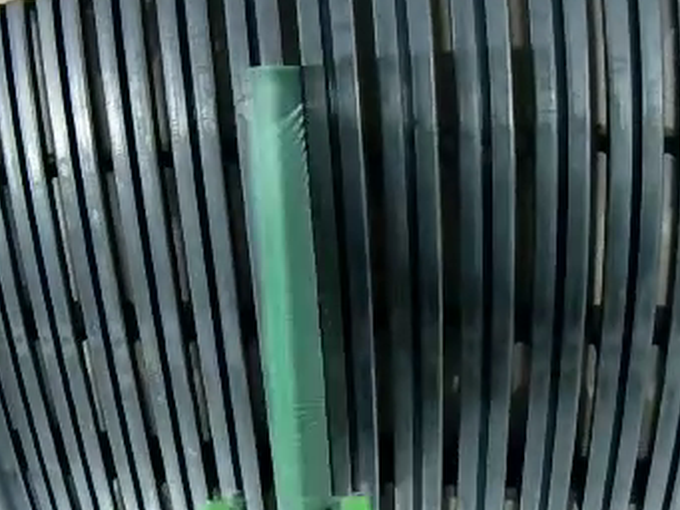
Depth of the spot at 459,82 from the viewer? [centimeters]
14.6
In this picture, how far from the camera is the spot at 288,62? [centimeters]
15.1
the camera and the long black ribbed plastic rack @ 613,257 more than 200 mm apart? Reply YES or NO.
NO
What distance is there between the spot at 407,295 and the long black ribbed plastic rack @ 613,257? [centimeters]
4.6
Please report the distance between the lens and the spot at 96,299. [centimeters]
17.5
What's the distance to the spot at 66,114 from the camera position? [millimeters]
163
